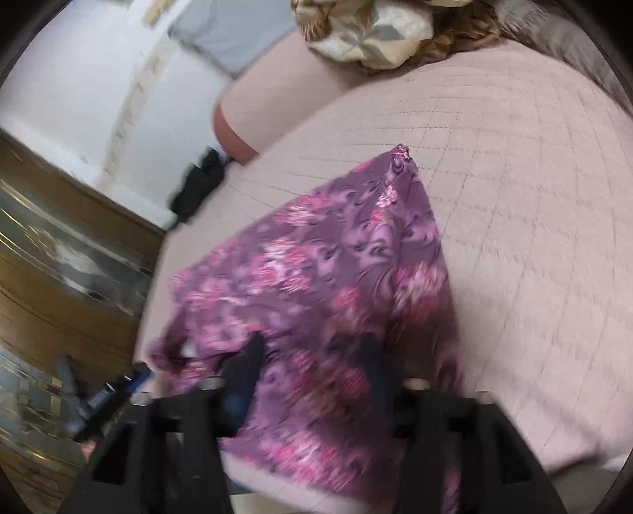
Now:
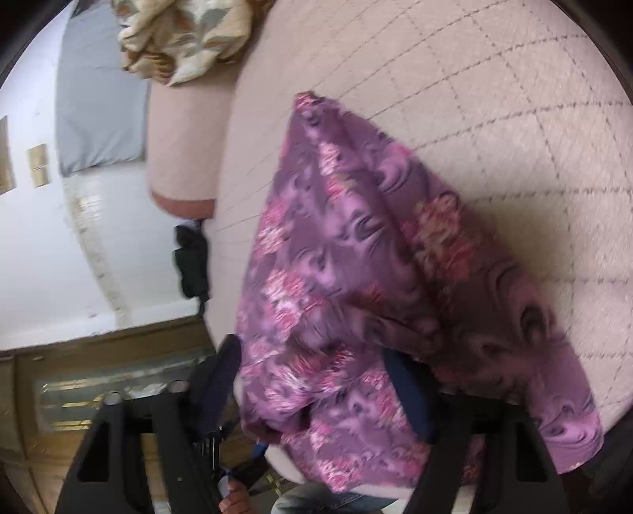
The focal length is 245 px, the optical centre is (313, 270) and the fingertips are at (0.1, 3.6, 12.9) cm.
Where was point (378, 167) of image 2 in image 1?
[411, 227]
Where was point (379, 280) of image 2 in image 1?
[360, 289]
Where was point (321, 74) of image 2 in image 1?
[421, 143]
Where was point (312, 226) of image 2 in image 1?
[339, 228]
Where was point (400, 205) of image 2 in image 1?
[409, 257]
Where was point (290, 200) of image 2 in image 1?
[336, 202]
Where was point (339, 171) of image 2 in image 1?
[387, 210]
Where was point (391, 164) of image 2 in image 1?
[421, 231]
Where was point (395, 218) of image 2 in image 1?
[400, 261]
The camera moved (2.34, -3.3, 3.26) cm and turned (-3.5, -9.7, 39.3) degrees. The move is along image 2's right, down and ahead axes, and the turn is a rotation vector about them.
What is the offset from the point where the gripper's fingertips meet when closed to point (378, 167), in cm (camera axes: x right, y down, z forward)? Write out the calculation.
Same point in image 1: (411, 227)
Lens distortion: small
With the camera's turn undone = (411, 227) rotated by (3.5, 9.7, -39.3) degrees = (401, 137)
Shift in y = 137 - 167 = -30 px
Pixels from centre = 137 - 270 = -133 px
Depth = (focal length * move down - pixels from centre * move ahead) / shift = (245 * (-3.3) - (-133) * 3.26) / (-30) = (-808.5 - (-433.58)) / (-30) = -374.92 / (-30) = 12.5 cm
Right of the camera ~ 3.6 cm
Down from the camera ~ -5.8 cm
Offset = (right, down, depth) - fingertips = (3.6, -5.8, 12.5) - (0.1, 3.6, 12.9) = (3.5, -9.4, -0.4) cm
Between the fingers? no
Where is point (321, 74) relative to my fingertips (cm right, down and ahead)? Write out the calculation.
Same point in image 1: (421, 143)
Lens distortion: large, but it mostly cancels out here
With the camera's turn undone = (421, 143) rotated by (3.5, 9.7, -39.3) degrees = (351, 57)
Shift in x = 351 - 321 = 30 px
Pixels from centre = 351 - 313 = 38 px
Depth = (focal length * move right - pixels from centre * move ahead) / shift = (245 * 2.34 - 38 * 3.26) / 30 = (573.3 - 123.88) / 30 = 449.42 / 30 = 15.0 cm
Right of the camera ~ 0.7 cm
Down from the camera ~ -15.8 cm
Offset = (right, down, depth) - fingertips = (0.7, -15.8, 15.0) - (0.1, 3.6, 12.9) = (0.6, -19.4, 2.1) cm
Between the fingers? no
